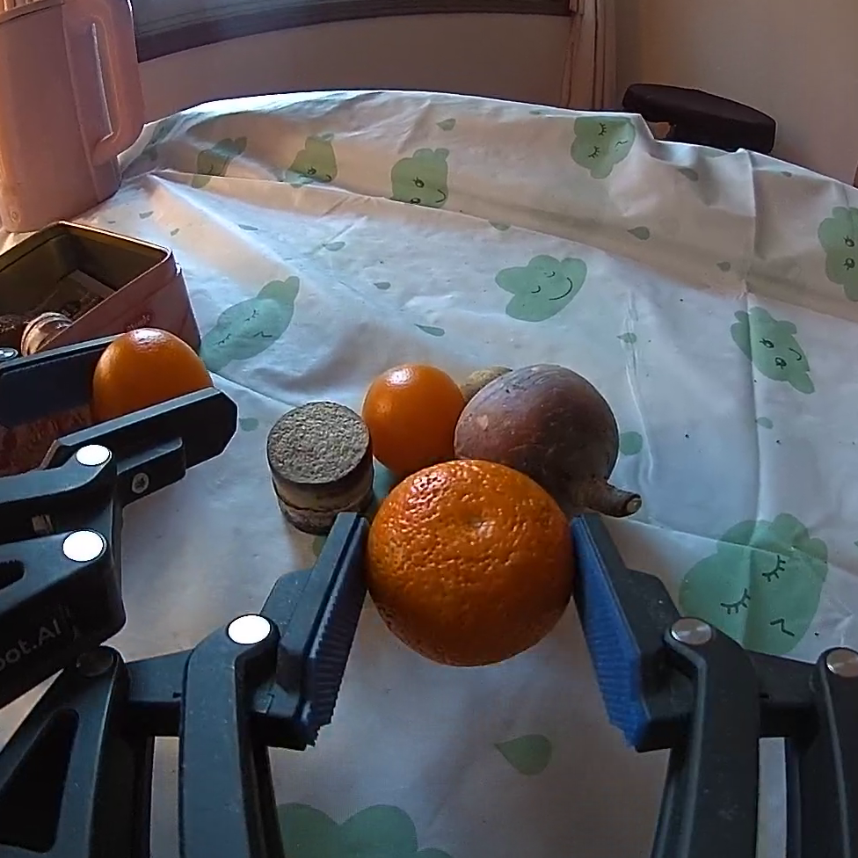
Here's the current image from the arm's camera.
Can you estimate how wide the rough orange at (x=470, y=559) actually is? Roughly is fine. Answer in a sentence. The real width of the rough orange at (x=470, y=559) is roughly 42mm.
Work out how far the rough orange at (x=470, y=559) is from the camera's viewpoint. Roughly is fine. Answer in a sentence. The photo places the rough orange at (x=470, y=559) at a depth of 100mm.
